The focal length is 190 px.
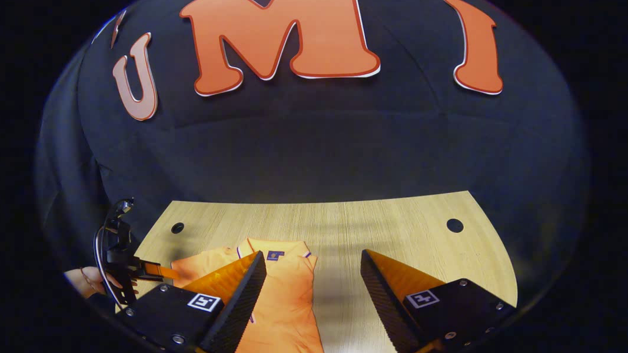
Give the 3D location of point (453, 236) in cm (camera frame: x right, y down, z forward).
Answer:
(35.1, 16.9, 35.8)

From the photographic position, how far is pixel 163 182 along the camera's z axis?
0.521 metres

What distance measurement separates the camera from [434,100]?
0.280 meters

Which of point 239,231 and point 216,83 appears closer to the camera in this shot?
point 216,83

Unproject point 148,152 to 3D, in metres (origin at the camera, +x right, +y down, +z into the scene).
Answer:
(-0.532, -0.087, 0.433)

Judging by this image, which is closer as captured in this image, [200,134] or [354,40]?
[354,40]

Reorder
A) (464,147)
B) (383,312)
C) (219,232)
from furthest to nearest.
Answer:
(219,232), (464,147), (383,312)

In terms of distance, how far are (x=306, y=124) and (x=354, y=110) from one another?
0.096 m

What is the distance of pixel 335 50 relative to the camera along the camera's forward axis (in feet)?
0.781

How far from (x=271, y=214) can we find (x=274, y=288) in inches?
10.23

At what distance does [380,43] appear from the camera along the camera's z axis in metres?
0.218

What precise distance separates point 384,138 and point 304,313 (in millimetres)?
415

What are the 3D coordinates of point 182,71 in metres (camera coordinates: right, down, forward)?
(-0.271, -0.248, 0.261)

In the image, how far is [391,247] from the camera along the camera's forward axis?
378 mm

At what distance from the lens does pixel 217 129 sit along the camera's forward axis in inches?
14.81

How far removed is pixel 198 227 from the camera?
0.481 m

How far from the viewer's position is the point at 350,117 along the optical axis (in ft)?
1.109

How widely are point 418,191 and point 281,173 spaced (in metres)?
0.387

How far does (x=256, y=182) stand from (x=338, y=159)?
23.4 cm

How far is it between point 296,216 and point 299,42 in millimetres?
465

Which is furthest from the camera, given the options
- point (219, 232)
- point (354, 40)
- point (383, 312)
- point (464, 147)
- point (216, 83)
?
point (219, 232)

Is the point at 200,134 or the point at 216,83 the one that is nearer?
the point at 216,83

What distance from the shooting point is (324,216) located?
1.647 feet
